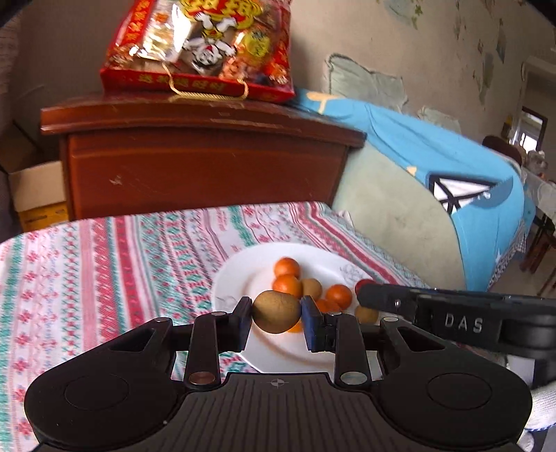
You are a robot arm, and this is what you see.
What depth would a depth sensor at the camera report for the brown wooden cabinet at pixel x=208, y=156, in cm? Return JSON.
Answer: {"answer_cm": 31.6}
Of the red gift bag at pixel x=205, y=48 and the white plate at pixel x=240, y=274, which sits deeper in the scene? Return JSON.
Answer: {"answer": "red gift bag"}
Compute the depth of the blue cover at pixel x=451, y=167 in camera coordinates. I need it in cm. Return JSON.
Answer: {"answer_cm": 30.4}
Compared with the cloth-covered table at pixel x=104, y=264, is the brown kiwi at pixel x=276, y=312 farther from the camera? Return JSON.
Answer: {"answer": false}
Pixel x=207, y=172 is further than pixel x=206, y=368 by how much, in cm? Return JSON.
Answer: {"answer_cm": 26.3}
Along the viewing direction, how far away is pixel x=488, y=251, in cm? Return JSON.
Answer: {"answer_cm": 27.8}
Please report the distance between the lens and pixel x=267, y=237. I need it in cm. Return JSON.
Answer: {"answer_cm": 36.7}
